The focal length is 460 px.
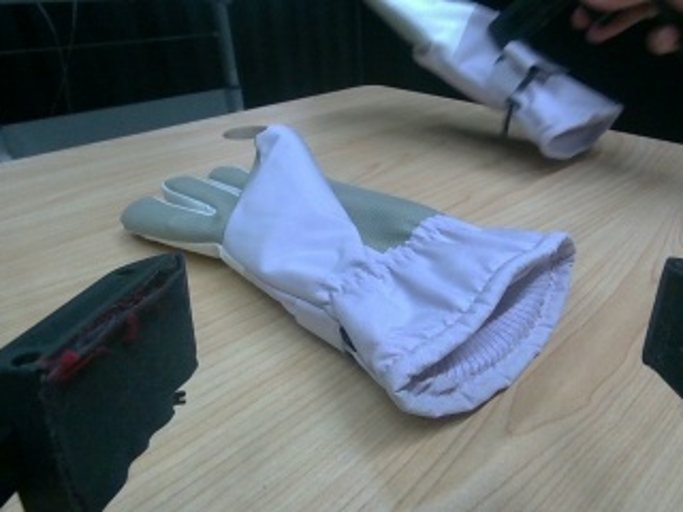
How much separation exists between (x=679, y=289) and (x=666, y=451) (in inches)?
3.86

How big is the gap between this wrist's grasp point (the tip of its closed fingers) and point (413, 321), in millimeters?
55

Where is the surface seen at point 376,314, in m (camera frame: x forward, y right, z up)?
(0.164, 0.013, -0.021)

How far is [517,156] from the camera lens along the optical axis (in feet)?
1.25

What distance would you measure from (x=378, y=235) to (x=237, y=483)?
0.384 ft

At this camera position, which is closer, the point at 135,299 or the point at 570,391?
the point at 135,299

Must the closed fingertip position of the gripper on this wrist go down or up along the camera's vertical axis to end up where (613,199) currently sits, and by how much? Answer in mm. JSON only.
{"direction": "up", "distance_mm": 46}

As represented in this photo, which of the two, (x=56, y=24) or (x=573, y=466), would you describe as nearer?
(x=573, y=466)

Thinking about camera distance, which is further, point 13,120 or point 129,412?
point 13,120

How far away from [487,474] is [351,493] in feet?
0.14

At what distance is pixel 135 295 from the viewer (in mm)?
74

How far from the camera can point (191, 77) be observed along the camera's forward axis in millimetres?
1595

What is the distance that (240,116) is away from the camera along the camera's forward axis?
542 millimetres

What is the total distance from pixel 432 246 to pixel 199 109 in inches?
64.20

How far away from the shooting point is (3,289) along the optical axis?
0.826ft

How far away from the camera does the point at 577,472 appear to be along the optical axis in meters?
0.14

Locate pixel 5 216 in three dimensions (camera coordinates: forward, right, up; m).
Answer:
(0.331, -0.228, 0.027)

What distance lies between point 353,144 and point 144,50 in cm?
133.9

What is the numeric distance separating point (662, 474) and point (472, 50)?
0.33 meters

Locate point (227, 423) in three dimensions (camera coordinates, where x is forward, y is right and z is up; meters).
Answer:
(0.166, -0.040, -0.059)

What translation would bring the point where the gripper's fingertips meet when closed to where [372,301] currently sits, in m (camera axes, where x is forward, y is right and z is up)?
(0.058, -0.006, -0.009)

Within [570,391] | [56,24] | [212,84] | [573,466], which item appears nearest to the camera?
[573,466]

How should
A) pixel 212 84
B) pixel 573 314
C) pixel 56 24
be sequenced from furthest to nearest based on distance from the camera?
1. pixel 212 84
2. pixel 56 24
3. pixel 573 314

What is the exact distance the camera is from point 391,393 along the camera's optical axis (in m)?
0.15

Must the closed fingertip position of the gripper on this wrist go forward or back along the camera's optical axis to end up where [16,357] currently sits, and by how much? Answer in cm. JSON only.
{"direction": "back", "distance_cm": 5.3}

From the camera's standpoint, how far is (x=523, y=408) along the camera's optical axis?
161 millimetres

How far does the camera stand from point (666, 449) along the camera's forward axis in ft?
0.47
